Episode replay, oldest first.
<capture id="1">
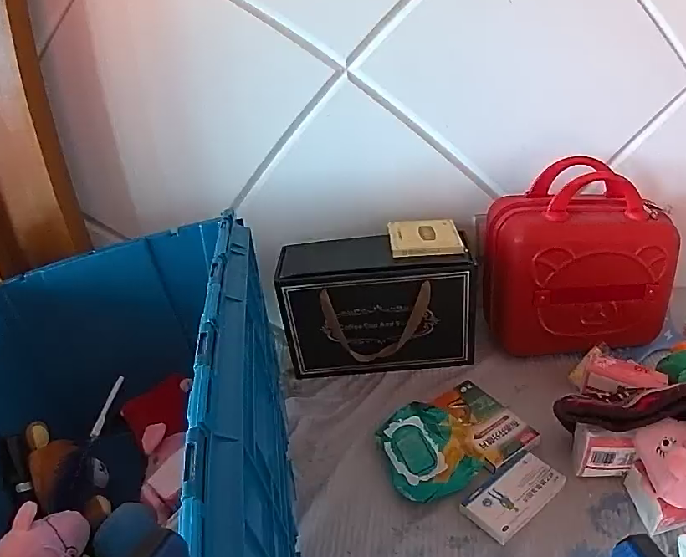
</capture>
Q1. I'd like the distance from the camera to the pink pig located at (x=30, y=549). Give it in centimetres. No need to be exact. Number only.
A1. 36

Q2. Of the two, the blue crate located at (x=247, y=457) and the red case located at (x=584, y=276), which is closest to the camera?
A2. blue crate

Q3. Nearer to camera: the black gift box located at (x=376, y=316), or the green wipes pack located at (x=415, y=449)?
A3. green wipes pack

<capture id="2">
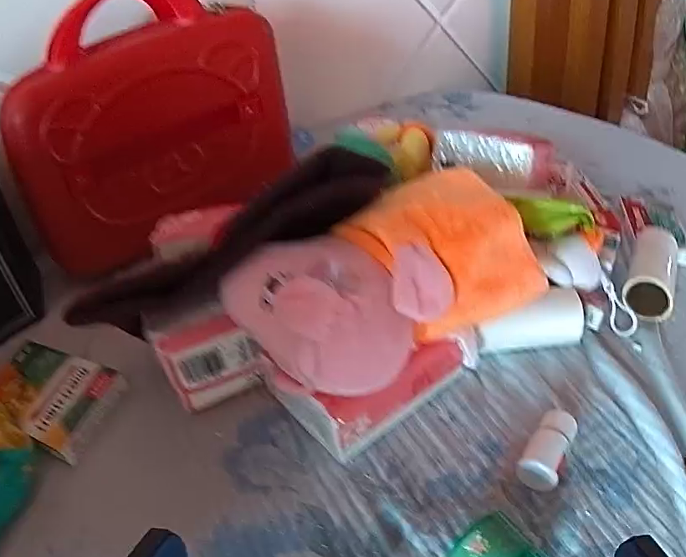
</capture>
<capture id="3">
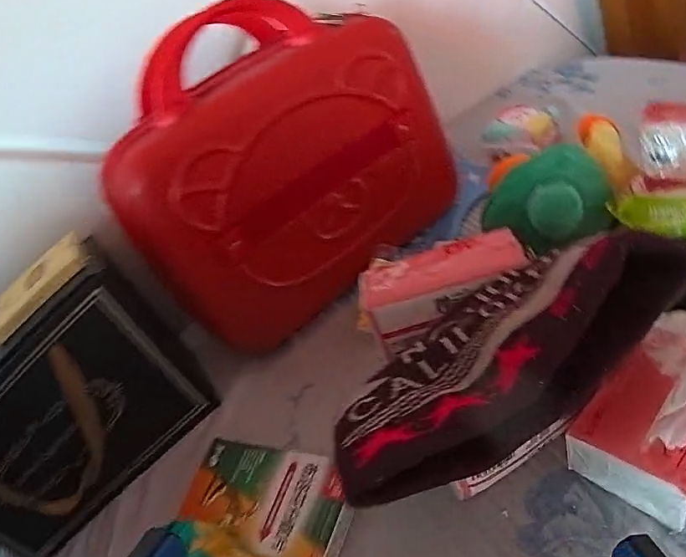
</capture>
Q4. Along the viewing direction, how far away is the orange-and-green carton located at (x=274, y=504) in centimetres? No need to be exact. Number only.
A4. 34

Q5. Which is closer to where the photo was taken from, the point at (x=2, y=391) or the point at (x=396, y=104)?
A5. point at (x=2, y=391)

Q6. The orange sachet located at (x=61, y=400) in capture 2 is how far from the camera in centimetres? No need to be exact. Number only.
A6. 37

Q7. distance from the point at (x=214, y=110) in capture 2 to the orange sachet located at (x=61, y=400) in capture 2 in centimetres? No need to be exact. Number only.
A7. 31

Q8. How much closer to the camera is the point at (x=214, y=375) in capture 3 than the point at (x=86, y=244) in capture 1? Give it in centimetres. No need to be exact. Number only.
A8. 23

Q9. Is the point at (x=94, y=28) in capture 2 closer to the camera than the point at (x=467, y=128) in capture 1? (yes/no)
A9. Yes.

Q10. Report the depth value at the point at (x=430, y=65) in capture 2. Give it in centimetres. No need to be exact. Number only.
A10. 90

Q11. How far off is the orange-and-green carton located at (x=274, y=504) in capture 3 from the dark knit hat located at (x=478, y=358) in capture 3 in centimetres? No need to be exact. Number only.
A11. 19

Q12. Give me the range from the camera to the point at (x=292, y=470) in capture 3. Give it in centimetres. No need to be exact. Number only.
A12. 36

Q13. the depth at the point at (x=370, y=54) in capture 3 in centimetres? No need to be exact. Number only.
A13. 42

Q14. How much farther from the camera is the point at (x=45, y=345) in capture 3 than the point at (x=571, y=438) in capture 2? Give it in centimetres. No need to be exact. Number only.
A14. 6

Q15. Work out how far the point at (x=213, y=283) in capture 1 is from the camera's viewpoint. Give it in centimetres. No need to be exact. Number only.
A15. 46

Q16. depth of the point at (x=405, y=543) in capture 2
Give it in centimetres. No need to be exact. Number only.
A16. 27

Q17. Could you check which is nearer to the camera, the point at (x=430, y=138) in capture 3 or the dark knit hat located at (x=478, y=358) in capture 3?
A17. dark knit hat located at (x=478, y=358) in capture 3

